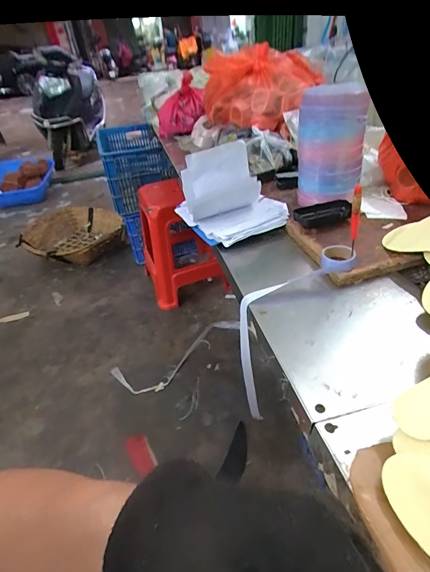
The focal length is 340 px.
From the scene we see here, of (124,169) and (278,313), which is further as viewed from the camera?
(124,169)

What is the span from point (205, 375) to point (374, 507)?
3.396 ft

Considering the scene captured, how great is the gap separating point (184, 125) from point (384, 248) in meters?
0.991

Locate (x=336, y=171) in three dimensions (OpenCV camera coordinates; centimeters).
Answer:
(22.0, -20.8, 61.1)

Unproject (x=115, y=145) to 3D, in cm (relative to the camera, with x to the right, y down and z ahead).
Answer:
(-57.2, -80.7, 193.4)

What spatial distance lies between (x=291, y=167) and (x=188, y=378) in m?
0.838

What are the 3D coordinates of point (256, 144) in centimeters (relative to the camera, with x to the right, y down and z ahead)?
(9.8, -33.5, 80.0)

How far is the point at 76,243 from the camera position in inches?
87.81

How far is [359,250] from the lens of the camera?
0.521 metres

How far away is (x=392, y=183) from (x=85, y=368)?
1245 millimetres

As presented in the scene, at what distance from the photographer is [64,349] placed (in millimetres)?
1442

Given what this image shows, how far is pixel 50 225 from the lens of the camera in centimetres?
225.3

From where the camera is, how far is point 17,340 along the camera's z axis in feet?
4.965

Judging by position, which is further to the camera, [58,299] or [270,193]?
[58,299]

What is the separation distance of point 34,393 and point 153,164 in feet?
3.807

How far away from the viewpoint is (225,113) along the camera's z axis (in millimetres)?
926

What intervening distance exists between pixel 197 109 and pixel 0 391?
1.322 metres

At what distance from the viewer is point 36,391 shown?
131.5cm

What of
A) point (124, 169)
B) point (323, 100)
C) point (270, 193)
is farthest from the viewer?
point (124, 169)

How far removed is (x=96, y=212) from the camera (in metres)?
2.210

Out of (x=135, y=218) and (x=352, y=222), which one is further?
(x=135, y=218)

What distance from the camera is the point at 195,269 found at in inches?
59.24

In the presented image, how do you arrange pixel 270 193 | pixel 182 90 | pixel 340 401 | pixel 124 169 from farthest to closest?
pixel 124 169 > pixel 182 90 > pixel 270 193 > pixel 340 401
